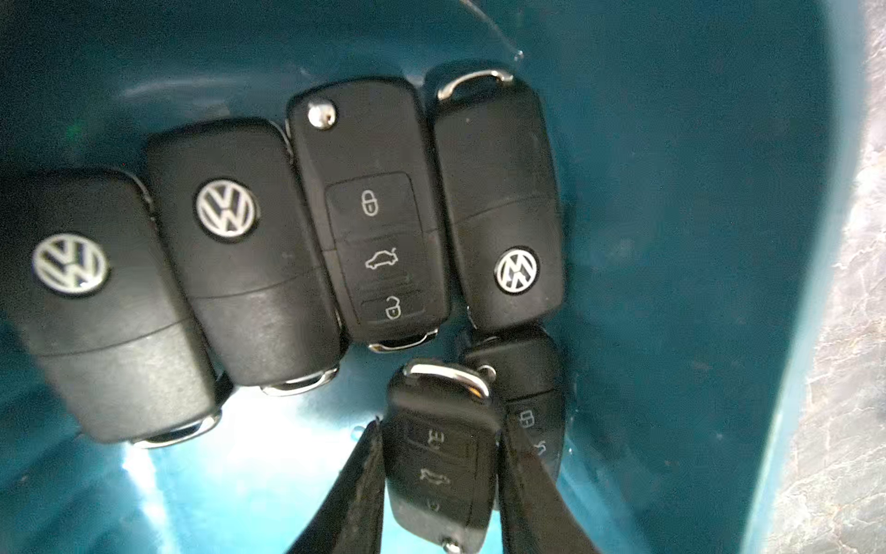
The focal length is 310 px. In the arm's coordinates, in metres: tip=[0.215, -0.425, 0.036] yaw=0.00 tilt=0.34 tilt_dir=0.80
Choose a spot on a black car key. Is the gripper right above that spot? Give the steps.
Black car key: pixel (439, 460)
Where the gripper would land: (442, 440)
Gap right in the picture ≈ -0.004 m
Gap up in the picture ≈ 0.006 m (measured parallel to the ground, though from here the point appears below the landing spot)
Picture right, in the arm's axes = (cos(yaw), sin(yaw)) = (cos(0.00), sin(0.00)) = (1.000, 0.000)
Picture up, in the arm's axes = (-sin(yaw), cos(yaw)) = (0.000, 1.000)
Move = gap right * picture right + gap up * picture up = -0.004 * (1.000, 0.000) + 0.006 * (0.000, 1.000) = (-0.004, 0.006) m
New position = tip + move = (0.215, -0.425) + (-0.004, 0.006) = (0.211, -0.419) m
Distance to move = sqrt((-0.004)^2 + 0.006^2) = 0.007 m
Lined up (within 0.02 m)? 0.007 < 0.02, so yes
